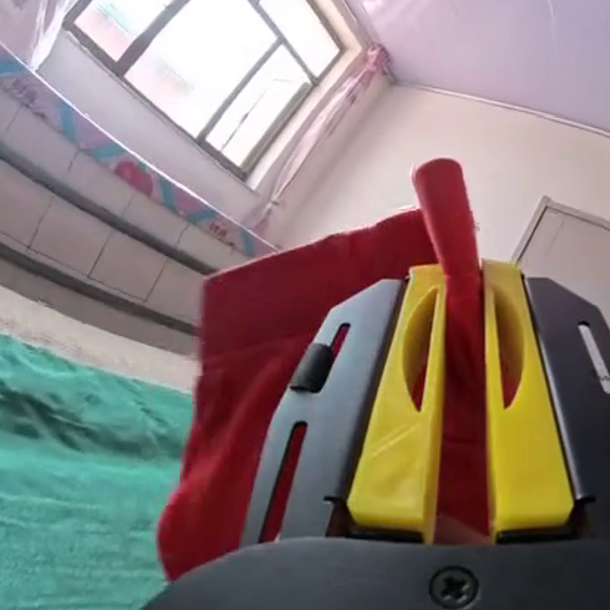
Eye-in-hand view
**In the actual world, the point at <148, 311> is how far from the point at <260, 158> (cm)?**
357.6 cm

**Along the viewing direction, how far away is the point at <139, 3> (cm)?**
345.4 cm

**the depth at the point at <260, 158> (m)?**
5.088 m

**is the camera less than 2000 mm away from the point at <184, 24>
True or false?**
false

